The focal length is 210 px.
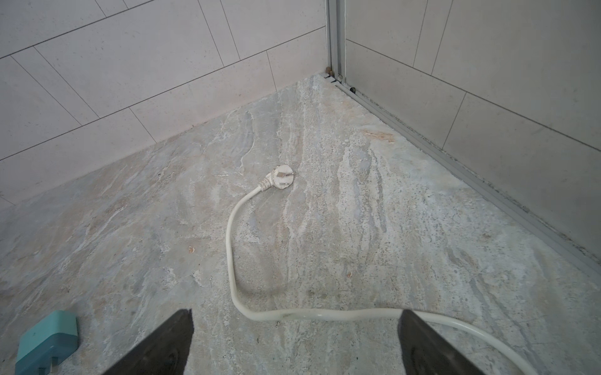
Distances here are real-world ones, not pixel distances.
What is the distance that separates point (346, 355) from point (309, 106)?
1.260 ft

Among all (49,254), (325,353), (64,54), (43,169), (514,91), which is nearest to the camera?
(325,353)

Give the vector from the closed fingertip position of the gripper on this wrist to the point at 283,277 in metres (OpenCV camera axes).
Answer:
(-0.005, 0.028, 0.137)

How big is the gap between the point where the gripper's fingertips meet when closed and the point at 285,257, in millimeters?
151

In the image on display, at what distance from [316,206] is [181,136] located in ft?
1.170

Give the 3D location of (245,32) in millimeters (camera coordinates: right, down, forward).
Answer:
(-90, -321, 426)

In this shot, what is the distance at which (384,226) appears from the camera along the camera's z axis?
0.241m

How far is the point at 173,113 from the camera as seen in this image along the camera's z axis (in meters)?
0.476

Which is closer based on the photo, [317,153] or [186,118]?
[317,153]

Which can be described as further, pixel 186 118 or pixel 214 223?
pixel 186 118

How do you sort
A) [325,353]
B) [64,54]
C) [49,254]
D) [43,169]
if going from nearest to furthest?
[325,353] < [49,254] < [64,54] < [43,169]

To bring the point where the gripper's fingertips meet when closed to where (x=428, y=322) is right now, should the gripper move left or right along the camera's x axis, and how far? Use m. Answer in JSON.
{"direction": "right", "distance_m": 0.120}

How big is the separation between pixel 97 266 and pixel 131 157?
242 millimetres

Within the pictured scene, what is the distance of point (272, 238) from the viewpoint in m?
0.263

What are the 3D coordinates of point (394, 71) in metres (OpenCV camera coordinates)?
(0.188, -0.219, 0.378)

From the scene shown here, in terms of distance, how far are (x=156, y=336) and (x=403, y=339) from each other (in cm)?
9.6

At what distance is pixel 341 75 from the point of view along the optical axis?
1.709ft

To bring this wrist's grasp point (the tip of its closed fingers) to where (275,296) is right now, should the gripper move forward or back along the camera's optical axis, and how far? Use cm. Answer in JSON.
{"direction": "forward", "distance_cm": 12.8}

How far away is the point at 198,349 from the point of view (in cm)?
20.9

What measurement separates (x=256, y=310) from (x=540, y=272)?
26.1cm

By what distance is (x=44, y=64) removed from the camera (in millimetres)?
359

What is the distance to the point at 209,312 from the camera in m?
0.227

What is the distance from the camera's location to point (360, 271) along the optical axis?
0.716 feet

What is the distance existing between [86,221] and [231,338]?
0.342 meters

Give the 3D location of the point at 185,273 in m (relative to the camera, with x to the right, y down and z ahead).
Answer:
(-0.128, 0.083, 0.262)

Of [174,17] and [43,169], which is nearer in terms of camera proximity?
[174,17]

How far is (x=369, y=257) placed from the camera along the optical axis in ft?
0.737
